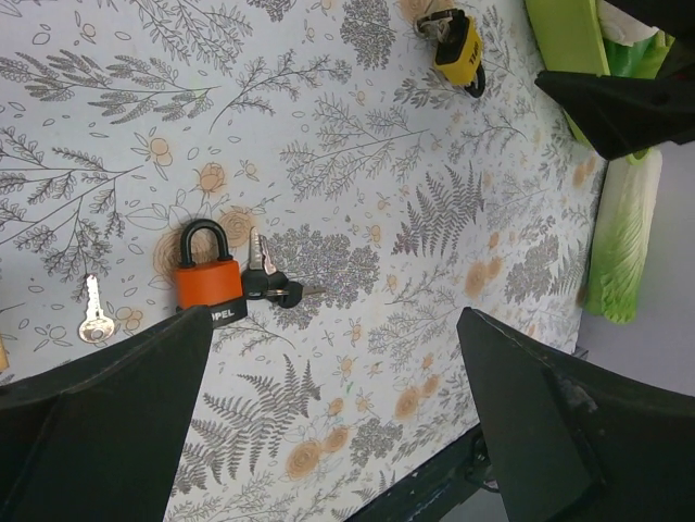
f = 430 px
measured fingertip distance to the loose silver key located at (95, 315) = 7.2 inches
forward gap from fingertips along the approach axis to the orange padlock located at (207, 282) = 3.4 inches
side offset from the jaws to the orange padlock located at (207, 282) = left: 3.3 inches
